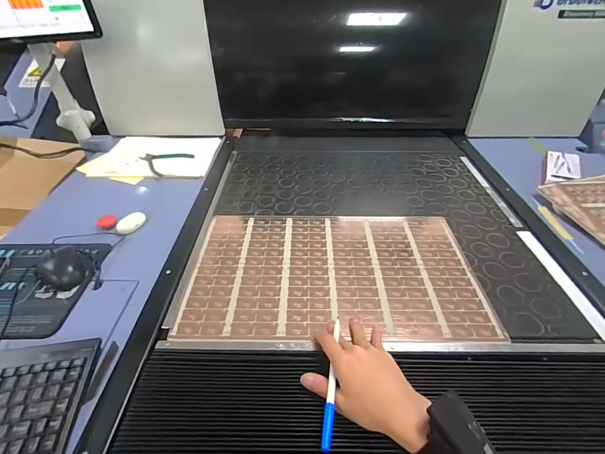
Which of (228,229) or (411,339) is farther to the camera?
(228,229)

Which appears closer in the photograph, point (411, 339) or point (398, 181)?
point (411, 339)

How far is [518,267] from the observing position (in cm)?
56.2

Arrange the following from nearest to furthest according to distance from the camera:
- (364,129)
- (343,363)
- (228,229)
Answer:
(343,363)
(228,229)
(364,129)

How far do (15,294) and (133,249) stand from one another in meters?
0.188

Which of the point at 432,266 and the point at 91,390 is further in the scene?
the point at 432,266

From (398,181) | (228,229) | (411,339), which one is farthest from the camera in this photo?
(398,181)

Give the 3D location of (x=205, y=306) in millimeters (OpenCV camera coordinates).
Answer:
(-162, 132, 510)

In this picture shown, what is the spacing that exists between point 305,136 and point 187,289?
0.625m

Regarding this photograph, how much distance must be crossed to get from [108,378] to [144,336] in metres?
0.067

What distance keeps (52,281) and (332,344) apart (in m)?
0.484

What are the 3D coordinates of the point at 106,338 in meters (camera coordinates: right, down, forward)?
(-0.296, 0.168, 0.465)

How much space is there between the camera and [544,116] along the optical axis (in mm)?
980

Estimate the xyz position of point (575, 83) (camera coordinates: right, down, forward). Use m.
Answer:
(0.804, -0.422, 0.904)

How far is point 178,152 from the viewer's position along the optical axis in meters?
0.897

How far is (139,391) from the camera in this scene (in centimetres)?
40.2

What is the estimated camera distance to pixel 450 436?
0.935 feet

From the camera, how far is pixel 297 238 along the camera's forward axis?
633 mm

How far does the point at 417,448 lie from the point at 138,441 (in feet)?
1.054

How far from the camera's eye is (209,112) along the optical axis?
0.968 meters

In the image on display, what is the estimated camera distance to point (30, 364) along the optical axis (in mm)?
404

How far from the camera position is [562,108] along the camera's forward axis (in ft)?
3.090

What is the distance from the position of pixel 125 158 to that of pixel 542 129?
128.5cm
